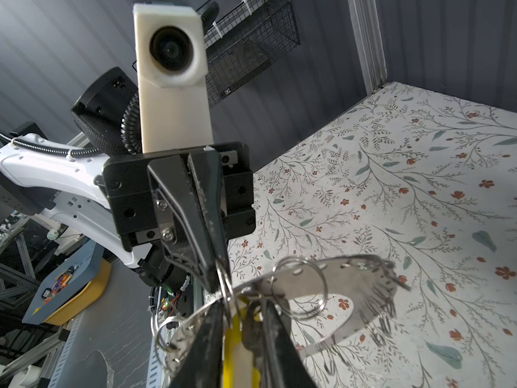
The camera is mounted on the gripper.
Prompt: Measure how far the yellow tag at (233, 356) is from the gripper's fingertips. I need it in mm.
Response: 18

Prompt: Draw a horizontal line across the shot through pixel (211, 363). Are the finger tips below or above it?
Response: above

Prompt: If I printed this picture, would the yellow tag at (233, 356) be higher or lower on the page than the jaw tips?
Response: lower

